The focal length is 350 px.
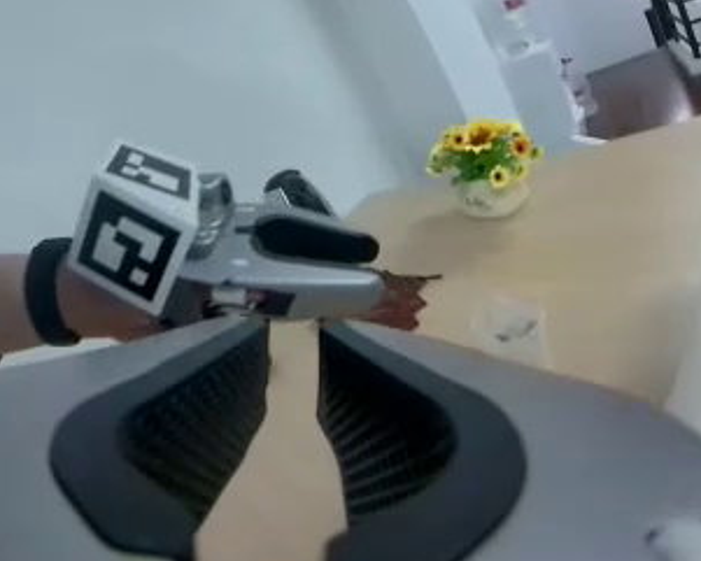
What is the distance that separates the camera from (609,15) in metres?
3.51

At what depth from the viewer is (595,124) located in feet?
8.09

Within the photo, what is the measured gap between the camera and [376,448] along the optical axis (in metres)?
0.10

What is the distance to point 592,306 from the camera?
0.37 meters

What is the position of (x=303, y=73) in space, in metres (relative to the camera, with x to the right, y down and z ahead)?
(-0.126, -0.592, 0.889)

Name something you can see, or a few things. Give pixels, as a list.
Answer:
- cup (506,322)

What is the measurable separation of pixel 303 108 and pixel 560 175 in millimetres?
673

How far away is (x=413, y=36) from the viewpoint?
35.82 inches

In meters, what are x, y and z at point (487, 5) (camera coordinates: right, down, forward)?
(0.693, -1.187, 1.251)

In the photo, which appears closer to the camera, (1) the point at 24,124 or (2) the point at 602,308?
(2) the point at 602,308

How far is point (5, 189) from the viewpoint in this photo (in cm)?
45.4

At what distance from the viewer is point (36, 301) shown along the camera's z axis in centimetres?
19.2

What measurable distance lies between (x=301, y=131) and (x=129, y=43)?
507mm

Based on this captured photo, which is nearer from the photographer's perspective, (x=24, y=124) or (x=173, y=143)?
(x=24, y=124)

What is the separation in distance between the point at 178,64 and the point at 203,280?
73.0 cm

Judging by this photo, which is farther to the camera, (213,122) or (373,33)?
(373,33)

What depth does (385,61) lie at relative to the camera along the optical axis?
1.01 meters

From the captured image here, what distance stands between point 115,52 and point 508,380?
2.819 ft
